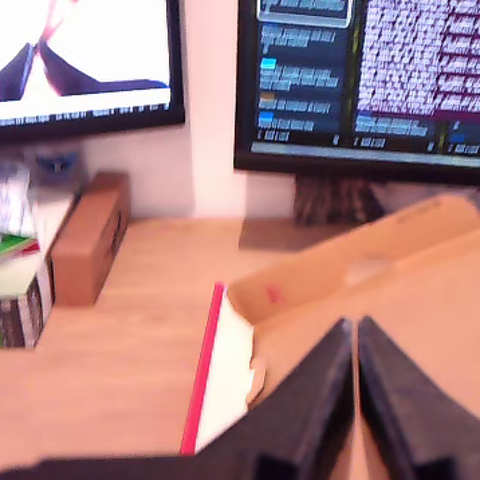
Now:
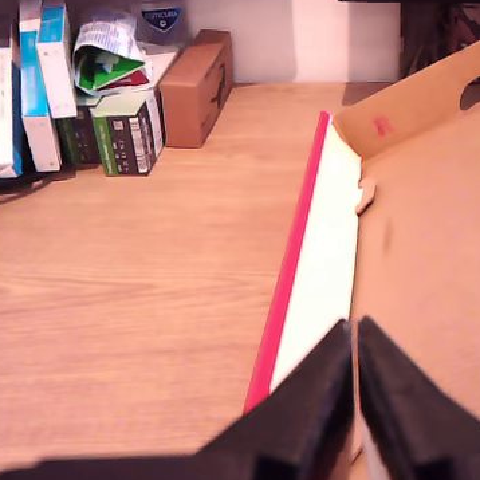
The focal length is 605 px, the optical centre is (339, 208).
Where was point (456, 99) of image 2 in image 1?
[342, 275]
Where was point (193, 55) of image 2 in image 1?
[89, 209]
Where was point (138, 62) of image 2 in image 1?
[30, 236]
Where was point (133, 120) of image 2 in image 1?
[22, 298]
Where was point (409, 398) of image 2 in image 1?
on the gripper
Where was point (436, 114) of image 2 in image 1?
[324, 287]
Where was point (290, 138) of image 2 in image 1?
[185, 295]
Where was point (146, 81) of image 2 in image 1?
[37, 247]
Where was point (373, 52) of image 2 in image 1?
[270, 192]
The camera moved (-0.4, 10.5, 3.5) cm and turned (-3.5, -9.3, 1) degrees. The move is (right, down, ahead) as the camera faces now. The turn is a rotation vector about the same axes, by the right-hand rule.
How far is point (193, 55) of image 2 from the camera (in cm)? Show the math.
Match in image 1: (89, 209)
Lens distortion: small
Corrected for the turn = (89, 209) rotated by (3.5, 9.3, -1) degrees = (197, 176)
Parallax in y = 176 - 55 = 121 px
Pixels from centre = 176 - 208 = -32 px
Depth = (focal length × move down - pixels from centre × move ahead) / parallax = (605 × 10.5 - (-32) × 3.5) / 121 = (6352.5 - (-112)) / 121 = 6464.5 / 121 = 53.4 cm
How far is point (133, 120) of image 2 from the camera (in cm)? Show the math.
Match in image 1: (22, 298)
Lens distortion: small
Corrected for the turn = (22, 298) rotated by (3.5, 9.3, -1) degrees = (141, 260)
Parallax in y = 260 - 120 = 140 px
Pixels from centre = 260 - 208 = 52 px
Depth = (focal length × move down - pixels from centre × move ahead) / parallax = (605 × 10.5 - 52 × 3.5) / 140 = (6352.5 - 182) / 140 = 6170.5 / 140 = 44.1 cm
